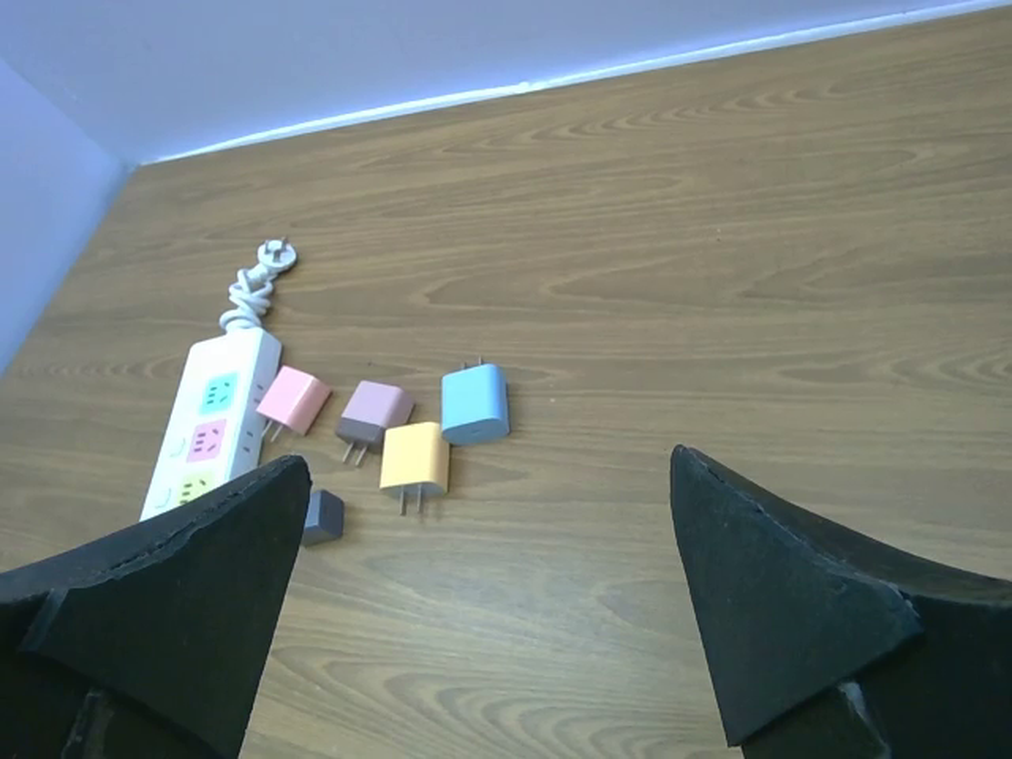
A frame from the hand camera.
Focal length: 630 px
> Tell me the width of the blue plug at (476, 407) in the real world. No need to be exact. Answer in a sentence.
The real-world width of the blue plug at (476, 407) is close to 4 cm.
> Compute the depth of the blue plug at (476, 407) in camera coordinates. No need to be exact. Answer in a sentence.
The range from the camera to the blue plug at (476, 407) is 40 cm.
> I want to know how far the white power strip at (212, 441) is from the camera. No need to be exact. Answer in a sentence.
The camera sees the white power strip at (212, 441) at a depth of 47 cm.
